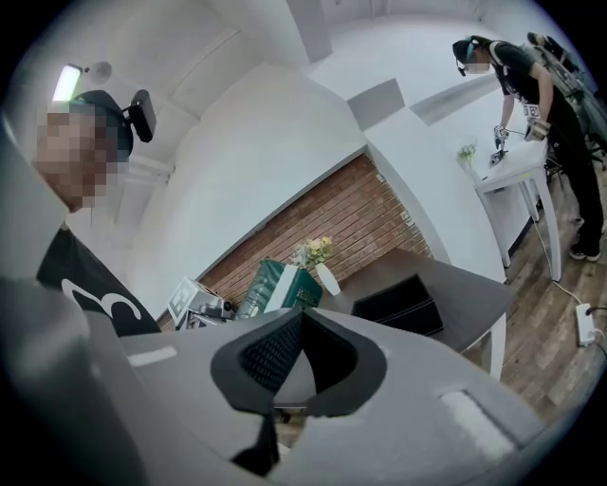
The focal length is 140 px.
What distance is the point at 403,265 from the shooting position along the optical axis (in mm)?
588

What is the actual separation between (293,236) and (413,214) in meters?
0.833

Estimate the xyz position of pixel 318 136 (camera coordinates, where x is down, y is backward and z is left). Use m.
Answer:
(-0.684, -0.821, -0.090)

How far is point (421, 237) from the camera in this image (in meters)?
0.808

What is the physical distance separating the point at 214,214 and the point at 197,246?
0.365 meters

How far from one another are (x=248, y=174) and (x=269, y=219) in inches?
15.01

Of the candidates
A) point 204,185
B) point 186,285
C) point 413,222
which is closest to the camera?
point 186,285

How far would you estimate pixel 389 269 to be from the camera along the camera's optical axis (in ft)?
2.154

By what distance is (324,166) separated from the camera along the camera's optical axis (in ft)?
2.716

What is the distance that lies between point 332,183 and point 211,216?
1.009 meters

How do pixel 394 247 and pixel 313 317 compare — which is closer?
pixel 313 317

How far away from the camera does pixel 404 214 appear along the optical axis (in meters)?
0.833

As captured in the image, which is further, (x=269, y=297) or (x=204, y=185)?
(x=204, y=185)

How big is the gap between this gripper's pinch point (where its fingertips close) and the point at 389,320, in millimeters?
243

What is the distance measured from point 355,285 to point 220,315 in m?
0.701

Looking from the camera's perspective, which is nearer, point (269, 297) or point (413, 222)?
point (269, 297)

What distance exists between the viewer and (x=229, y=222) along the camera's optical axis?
1026mm

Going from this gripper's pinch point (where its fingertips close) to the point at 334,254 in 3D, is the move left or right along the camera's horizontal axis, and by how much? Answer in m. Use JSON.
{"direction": "right", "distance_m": 0.213}

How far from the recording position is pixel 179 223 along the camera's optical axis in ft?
3.956

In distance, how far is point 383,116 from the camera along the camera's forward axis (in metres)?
0.646

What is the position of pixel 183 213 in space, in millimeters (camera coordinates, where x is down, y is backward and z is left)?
(-272, -1183, 1224)

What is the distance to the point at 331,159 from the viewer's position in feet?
2.671

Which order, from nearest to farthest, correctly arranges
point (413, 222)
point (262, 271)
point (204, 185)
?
point (262, 271), point (413, 222), point (204, 185)

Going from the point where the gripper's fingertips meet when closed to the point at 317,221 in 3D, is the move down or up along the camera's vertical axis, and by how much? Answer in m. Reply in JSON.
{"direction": "up", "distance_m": 0.181}

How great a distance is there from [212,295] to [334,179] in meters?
0.964

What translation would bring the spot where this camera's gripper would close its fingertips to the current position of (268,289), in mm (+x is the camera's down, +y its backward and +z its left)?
(-2, -36, 30)

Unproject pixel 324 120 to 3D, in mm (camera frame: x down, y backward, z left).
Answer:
(-813, -799, -137)
